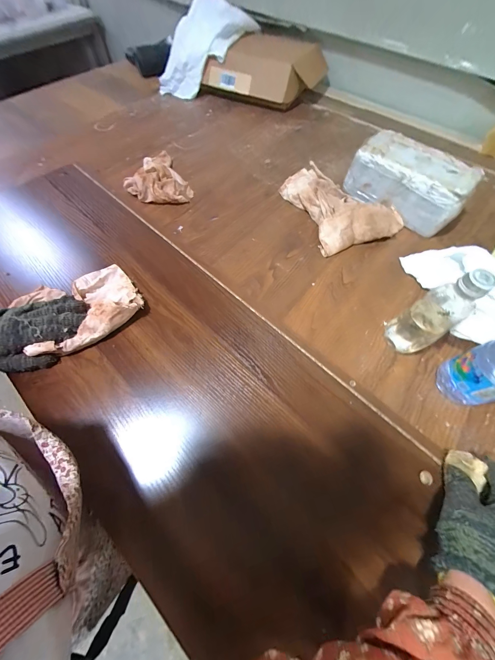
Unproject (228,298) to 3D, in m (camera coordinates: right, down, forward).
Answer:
(-0.033, -0.055, 0.429)

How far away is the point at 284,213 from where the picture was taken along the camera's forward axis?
57.3cm

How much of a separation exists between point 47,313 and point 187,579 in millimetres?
402

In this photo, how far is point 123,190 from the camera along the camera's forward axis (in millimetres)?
571

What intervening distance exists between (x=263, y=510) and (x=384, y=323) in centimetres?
35.2

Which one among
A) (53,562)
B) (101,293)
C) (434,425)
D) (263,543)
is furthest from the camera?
(101,293)

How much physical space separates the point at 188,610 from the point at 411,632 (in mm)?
222

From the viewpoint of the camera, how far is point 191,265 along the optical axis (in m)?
0.461

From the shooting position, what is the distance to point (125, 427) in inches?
12.96

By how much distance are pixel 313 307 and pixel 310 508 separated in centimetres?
30.4

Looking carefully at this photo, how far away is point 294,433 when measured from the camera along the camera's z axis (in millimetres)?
345

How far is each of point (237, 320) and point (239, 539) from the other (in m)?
0.298

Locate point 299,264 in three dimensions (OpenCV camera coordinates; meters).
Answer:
(0.106, -0.132, 0.495)

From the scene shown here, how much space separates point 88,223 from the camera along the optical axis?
0.513 meters

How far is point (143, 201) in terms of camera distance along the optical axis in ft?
1.873

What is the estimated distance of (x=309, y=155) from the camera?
684mm

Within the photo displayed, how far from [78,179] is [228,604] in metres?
0.801

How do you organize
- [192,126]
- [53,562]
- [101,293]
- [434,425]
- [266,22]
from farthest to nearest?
[266,22] → [192,126] → [101,293] → [434,425] → [53,562]

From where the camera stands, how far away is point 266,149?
721 mm

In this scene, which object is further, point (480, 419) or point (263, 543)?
point (480, 419)

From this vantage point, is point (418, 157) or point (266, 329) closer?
point (266, 329)

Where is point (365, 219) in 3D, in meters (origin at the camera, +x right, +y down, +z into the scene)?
(0.242, -0.226, 0.501)

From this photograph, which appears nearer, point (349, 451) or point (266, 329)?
point (349, 451)
